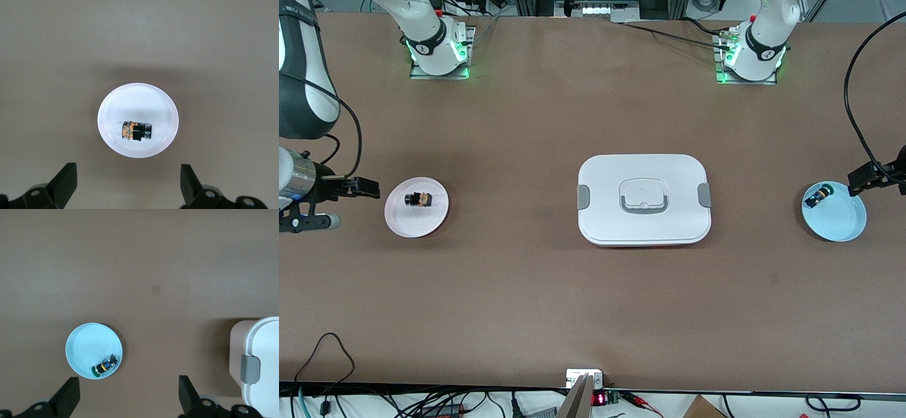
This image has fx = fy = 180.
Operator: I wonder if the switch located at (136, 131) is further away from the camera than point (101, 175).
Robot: nope
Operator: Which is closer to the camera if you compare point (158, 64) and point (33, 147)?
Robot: point (158, 64)
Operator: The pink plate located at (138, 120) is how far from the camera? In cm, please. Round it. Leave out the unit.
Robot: 42
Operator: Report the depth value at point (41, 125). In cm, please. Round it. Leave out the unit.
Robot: 43
